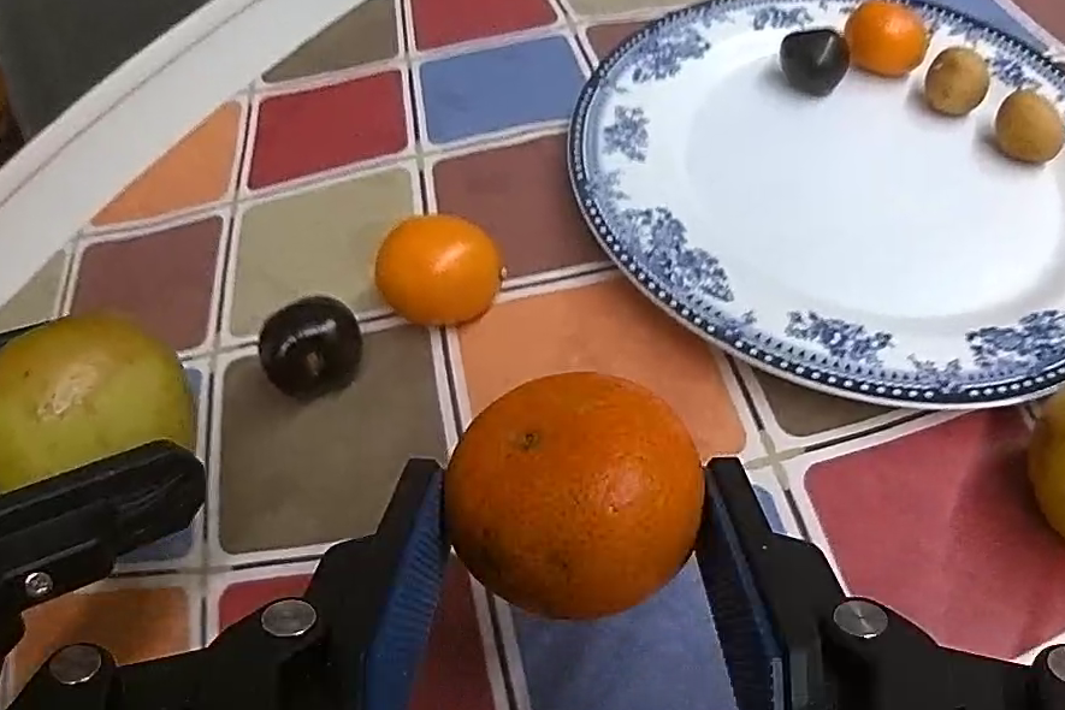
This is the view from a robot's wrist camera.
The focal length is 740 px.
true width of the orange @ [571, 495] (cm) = 3.8
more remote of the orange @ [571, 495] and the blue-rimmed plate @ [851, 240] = blue-rimmed plate
